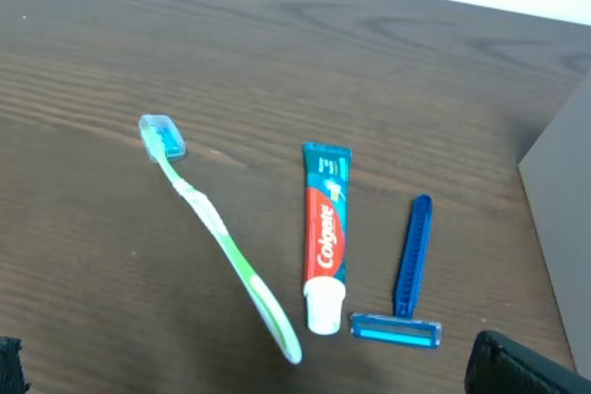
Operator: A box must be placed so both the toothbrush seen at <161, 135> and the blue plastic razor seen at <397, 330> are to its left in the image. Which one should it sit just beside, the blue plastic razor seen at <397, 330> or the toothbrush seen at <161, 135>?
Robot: The blue plastic razor.
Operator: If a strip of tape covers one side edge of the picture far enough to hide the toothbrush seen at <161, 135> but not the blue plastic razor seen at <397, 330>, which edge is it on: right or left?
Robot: Left.
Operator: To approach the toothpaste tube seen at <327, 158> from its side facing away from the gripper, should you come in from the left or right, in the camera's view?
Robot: Right.
